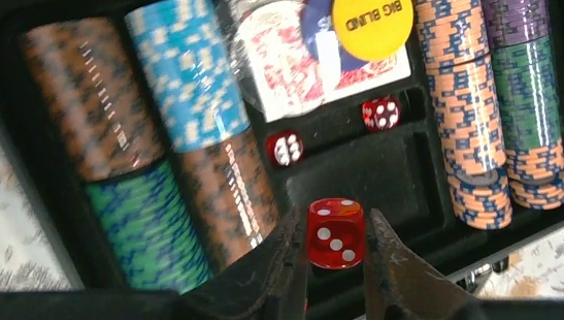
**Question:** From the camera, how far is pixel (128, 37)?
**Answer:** 0.22m

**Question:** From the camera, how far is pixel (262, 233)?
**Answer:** 0.24m

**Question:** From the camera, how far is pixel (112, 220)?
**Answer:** 0.22m

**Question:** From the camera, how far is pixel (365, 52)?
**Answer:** 0.24m

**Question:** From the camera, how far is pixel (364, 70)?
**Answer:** 0.25m

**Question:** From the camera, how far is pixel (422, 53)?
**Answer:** 0.25m

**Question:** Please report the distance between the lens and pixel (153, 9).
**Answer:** 0.20m

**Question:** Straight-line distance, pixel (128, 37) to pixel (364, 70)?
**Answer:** 0.12m

